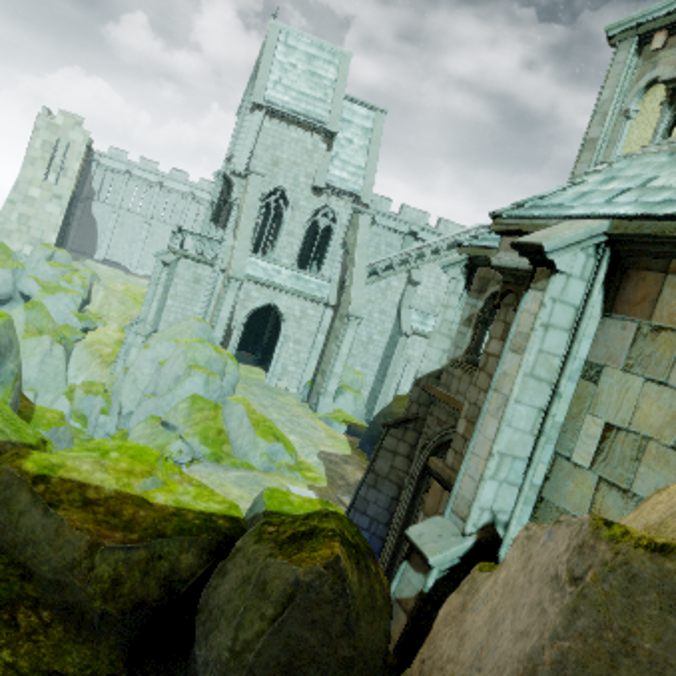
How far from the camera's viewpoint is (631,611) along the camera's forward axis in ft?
11.3

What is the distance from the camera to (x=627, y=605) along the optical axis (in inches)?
136

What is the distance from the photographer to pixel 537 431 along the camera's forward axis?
8.86 m

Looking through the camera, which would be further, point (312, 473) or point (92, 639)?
point (312, 473)

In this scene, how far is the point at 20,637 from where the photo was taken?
4.77 metres

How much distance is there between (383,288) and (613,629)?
38396 mm

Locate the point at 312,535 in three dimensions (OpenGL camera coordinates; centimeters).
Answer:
(-26, -161, -544)

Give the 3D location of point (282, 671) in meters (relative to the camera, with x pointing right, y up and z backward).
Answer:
(-0.45, -2.42, -4.87)

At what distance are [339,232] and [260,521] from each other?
112ft

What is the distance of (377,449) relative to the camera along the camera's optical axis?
54.5ft

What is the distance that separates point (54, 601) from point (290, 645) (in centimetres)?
197

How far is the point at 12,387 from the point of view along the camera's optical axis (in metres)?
11.5

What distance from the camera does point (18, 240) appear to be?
53158 mm

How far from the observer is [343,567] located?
17.1 feet

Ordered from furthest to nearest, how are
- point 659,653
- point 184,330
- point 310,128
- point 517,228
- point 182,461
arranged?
point 310,128, point 184,330, point 182,461, point 517,228, point 659,653

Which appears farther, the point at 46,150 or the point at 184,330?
the point at 46,150

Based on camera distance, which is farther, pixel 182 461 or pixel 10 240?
pixel 10 240

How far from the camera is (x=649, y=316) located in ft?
26.6

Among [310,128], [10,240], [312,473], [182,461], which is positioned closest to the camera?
[182,461]

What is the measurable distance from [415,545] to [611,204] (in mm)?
5187

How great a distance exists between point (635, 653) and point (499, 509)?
18.4 ft

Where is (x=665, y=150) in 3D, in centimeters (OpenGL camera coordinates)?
(452, 269, -954)

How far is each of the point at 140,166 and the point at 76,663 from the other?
73.5 metres
